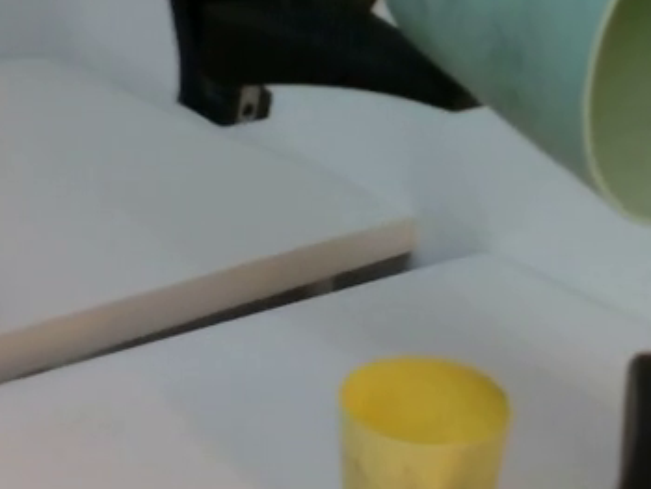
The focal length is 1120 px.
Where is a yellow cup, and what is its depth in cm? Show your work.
Position in the image: (425, 421)
Opposite edges: (343, 454), (501, 454)
Span in the image = 501 - 343 = 158 px
Real span ≈ 6.9 cm
Distance from the camera = focal length × real span / span in the image = 1120 × 6.9 / 158 = 48.9 cm
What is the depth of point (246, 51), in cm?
29.2
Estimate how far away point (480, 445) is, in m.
0.48
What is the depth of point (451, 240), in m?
0.91
